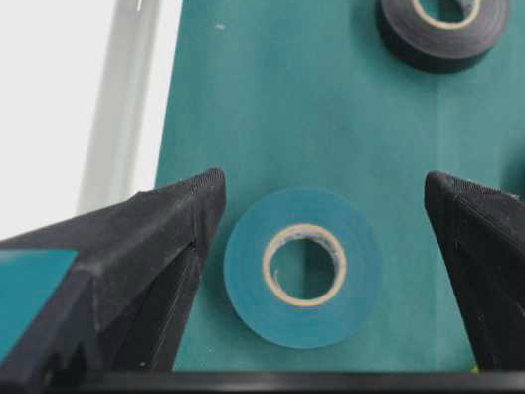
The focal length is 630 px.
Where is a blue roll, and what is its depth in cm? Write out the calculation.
Position in the image: (292, 214)
Opposite edges: (302, 188), (302, 348)
Span in pixels = 348 − 188 = 160 px
True span ≈ 7.1 cm
Distance from the camera = focal length × true span ÷ span in pixels = 630 × 7.1 ÷ 160 = 28.0 cm
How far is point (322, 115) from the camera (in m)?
0.33
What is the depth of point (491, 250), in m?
0.12
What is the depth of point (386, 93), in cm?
33.5
